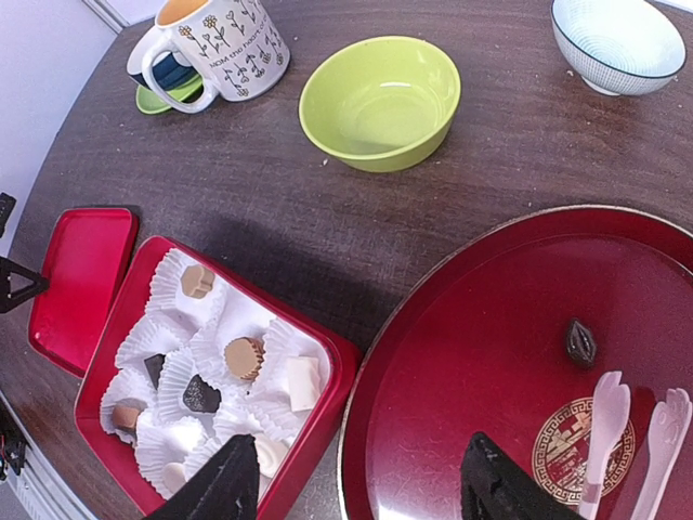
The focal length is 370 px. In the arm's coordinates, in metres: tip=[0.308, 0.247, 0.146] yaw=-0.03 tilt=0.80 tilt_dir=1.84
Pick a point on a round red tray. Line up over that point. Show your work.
Round red tray: at (466, 356)
Where the gripper would land: (420, 413)
Offset right in the image ~ 0.030 m
Offset up in the image ~ 0.034 m
Image right, in the arm's axes = (cos(yaw), sin(yaw)) = (cos(-0.03), sin(-0.03)) = (1.000, -0.030)
Image up, in the arm's axes = (-sin(yaw), cos(yaw)) = (0.030, 1.000)
Move = offset right * image right + offset up * image up = 0.030 * (1.000, -0.030) + 0.034 * (0.030, 1.000) = (0.031, 0.033) m
Target = tip + move = (0.308, 0.247) + (0.031, 0.033) = (0.339, 0.280) m
Distance to move = sqrt(0.031**2 + 0.033**2) = 0.045 m
Lined up before the move (within 0.02 m)? 0.045 >= 0.02, so no
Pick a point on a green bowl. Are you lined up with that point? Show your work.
Green bowl: at (379, 103)
Where the gripper would land: (420, 413)
Offset right in the image ~ -0.012 m
Offset up in the image ~ 0.227 m
Image right, in the arm's axes = (cos(yaw), sin(yaw)) = (cos(-0.03), sin(-0.03)) = (1.000, -0.030)
Image up, in the arm's axes = (-sin(yaw), cos(yaw)) = (0.030, 1.000)
Move = offset right * image right + offset up * image up = -0.012 * (1.000, -0.030) + 0.227 * (0.030, 1.000) = (-0.005, 0.227) m
Target = tip + move = (0.308, 0.247) + (-0.005, 0.227) = (0.303, 0.474) m
Distance to move = sqrt((-0.005)**2 + 0.227**2) = 0.227 m
Lined up (within 0.02 m)? 0.227 >= 0.02, so no
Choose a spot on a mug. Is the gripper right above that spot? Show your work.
Mug: at (221, 48)
Where the gripper would land: (420, 413)
Offset right in the image ~ -0.130 m
Offset up in the image ~ 0.280 m
Image right, in the arm's axes = (cos(yaw), sin(yaw)) = (cos(-0.03), sin(-0.03)) = (1.000, -0.030)
Image up, in the arm's axes = (-sin(yaw), cos(yaw)) = (0.030, 1.000)
Move = offset right * image right + offset up * image up = -0.130 * (1.000, -0.030) + 0.280 * (0.030, 1.000) = (-0.122, 0.284) m
Target = tip + move = (0.308, 0.247) + (-0.122, 0.284) = (0.186, 0.531) m
Distance to move = sqrt((-0.122)**2 + 0.284**2) = 0.309 m
Lined up (within 0.02 m)? 0.309 >= 0.02, so no
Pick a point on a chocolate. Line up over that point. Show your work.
Chocolate: at (244, 355)
Where the gripper would land: (420, 413)
Offset right in the image ~ -0.115 m
Offset up in the image ~ 0.039 m
Image right, in the arm's axes = (cos(yaw), sin(yaw)) = (cos(-0.03), sin(-0.03)) = (1.000, -0.030)
Image up, in the arm's axes = (-sin(yaw), cos(yaw)) = (0.030, 1.000)
Move = offset right * image right + offset up * image up = -0.115 * (1.000, -0.030) + 0.039 * (0.030, 1.000) = (-0.114, 0.042) m
Target = tip + move = (0.308, 0.247) + (-0.114, 0.042) = (0.194, 0.289) m
Distance to move = sqrt((-0.114)**2 + 0.042**2) = 0.121 m
Lined up before the move (within 0.02 m)? 0.121 >= 0.02, so no
